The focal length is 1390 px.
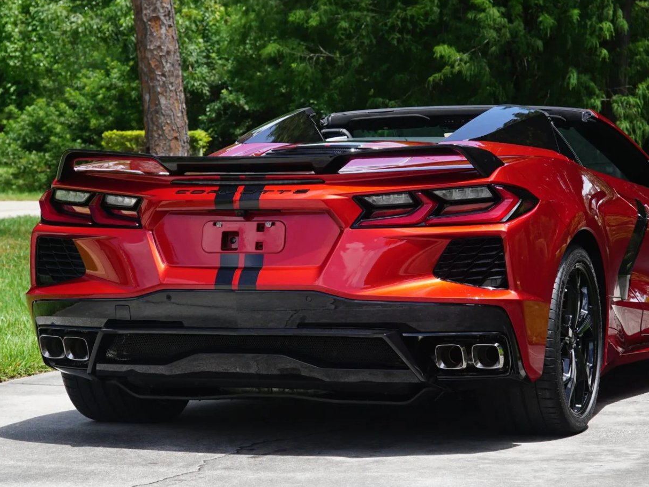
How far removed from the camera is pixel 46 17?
124 ft

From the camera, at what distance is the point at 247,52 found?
30.4 meters

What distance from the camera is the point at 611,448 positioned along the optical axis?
536cm

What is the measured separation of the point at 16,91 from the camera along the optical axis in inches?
1978

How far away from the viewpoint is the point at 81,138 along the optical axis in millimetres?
38510

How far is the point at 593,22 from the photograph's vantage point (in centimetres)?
2105

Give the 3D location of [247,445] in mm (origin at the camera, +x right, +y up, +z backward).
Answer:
(-310, -819, -5626)

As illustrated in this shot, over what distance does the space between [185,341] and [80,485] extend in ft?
2.40

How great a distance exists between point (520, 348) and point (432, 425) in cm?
104

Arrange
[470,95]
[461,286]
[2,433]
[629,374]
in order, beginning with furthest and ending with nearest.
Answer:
[470,95] > [629,374] > [2,433] > [461,286]

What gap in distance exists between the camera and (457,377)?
511 centimetres

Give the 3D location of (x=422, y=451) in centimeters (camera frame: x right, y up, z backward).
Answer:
(38, -82, -543)

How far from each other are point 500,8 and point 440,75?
1.40 m

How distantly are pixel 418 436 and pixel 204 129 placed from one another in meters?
31.9

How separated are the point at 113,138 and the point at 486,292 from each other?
2881cm

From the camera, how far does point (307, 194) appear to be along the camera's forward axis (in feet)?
16.9

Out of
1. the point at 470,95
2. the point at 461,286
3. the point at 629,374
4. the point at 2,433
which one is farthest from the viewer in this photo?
the point at 470,95

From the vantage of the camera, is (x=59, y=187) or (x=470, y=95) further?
(x=470, y=95)

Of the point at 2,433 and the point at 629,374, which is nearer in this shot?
the point at 2,433

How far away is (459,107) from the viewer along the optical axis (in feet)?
21.6

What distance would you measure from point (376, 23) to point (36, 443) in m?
18.1

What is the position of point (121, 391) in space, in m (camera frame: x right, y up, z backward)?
(-0.88, -0.65, -6.09)

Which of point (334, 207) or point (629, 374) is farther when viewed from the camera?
point (629, 374)
